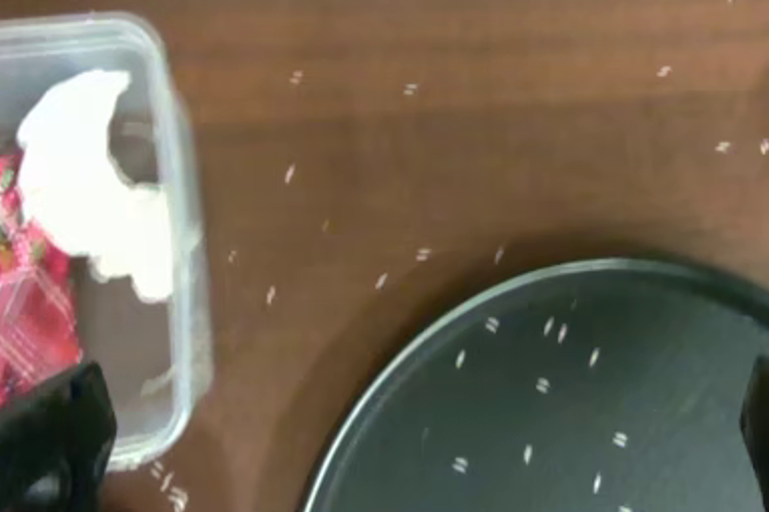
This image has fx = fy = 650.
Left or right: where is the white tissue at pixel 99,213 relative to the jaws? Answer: Left, as far as I can tell.
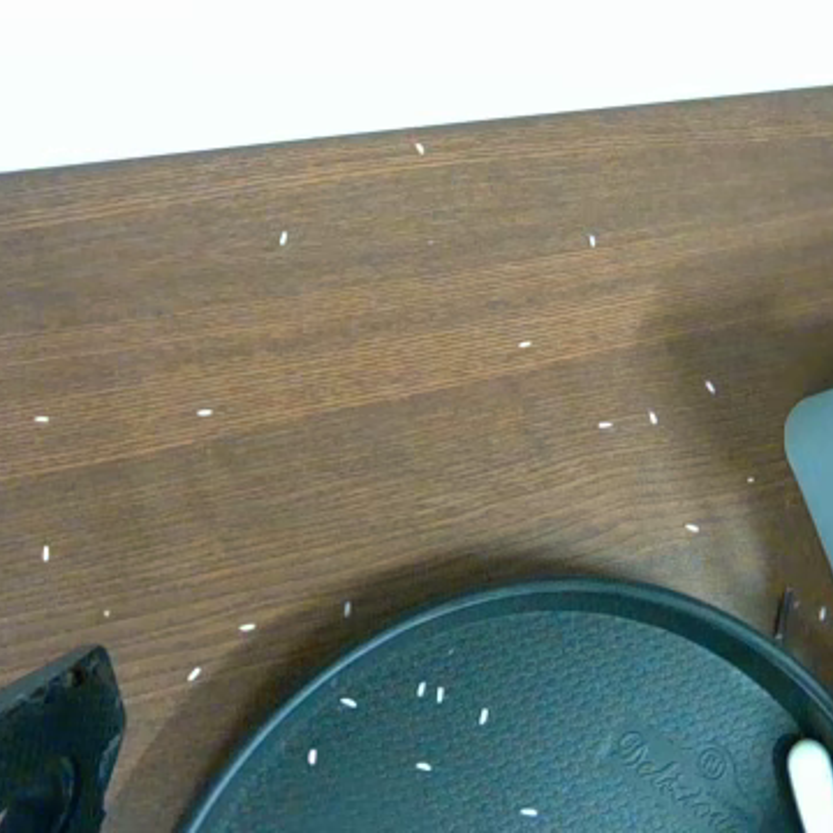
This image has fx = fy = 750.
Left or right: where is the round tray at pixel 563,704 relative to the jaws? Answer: Right, as far as I can tell.
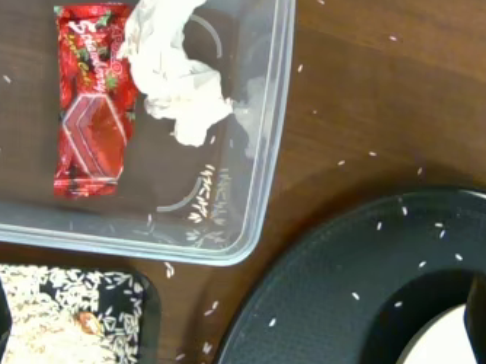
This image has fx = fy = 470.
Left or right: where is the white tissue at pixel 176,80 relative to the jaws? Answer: Left, as far as I can tell.
